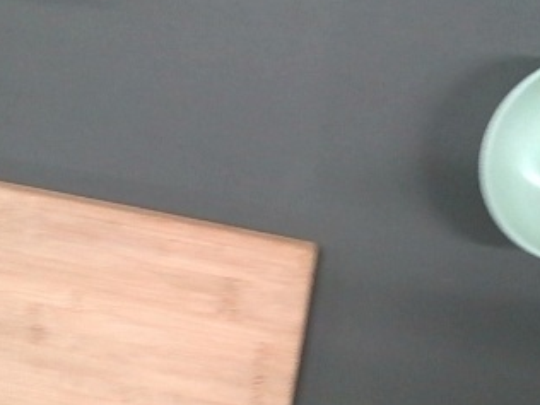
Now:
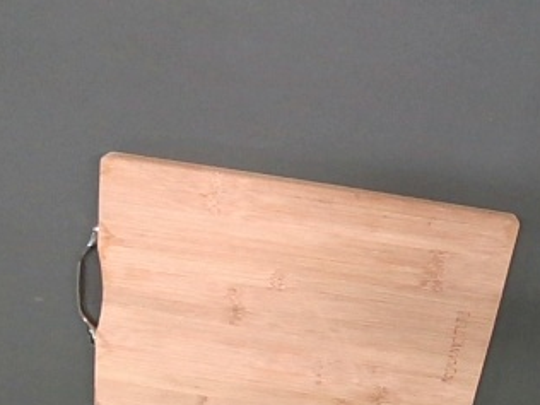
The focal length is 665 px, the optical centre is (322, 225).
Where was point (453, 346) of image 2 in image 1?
[257, 377]
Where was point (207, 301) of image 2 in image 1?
[8, 319]
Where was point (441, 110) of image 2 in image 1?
[229, 131]
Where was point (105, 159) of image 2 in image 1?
out of view
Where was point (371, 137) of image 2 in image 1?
[161, 157]
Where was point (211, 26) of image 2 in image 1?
out of view
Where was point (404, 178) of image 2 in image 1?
[197, 200]
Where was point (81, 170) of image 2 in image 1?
out of view
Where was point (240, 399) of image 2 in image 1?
out of view
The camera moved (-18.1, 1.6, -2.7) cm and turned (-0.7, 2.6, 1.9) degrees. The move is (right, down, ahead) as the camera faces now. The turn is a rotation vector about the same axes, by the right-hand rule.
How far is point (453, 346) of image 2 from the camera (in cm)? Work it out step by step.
Match in image 1: (257, 377)
Lens distortion: small
With the camera's turn undone = (257, 377) rotated by (0.7, -2.6, -1.9) degrees = (232, 372)
Disparity in x = 232 - 453 = -221 px
Pixels from centre = 232 - 322 = -90 px
Depth = (focal length × move right - pixels from centre × move ahead) / disparity = (665 × (-18.1) - (-90) × (-2.7)) / (-221) = (-12036.5 - 243) / (-221) = -12279.5 / (-221) = 55.6 cm
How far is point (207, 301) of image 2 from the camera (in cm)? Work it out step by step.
Match in image 1: (8, 319)
Lens distortion: small
With the camera's turn undone = (8, 319) rotated by (0.7, -2.6, -1.9) degrees = (-26, 324)
Disparity in x = -26 - 207 = -233 px
Pixels from centre = -26 - 322 = -348 px
Depth = (focal length × move right - pixels from centre × move ahead) / disparity = (665 × (-18.1) - (-348) × (-2.7)) / (-233) = (-12036.5 - 939.6) / (-233) = -12976.1 / (-233) = 55.7 cm
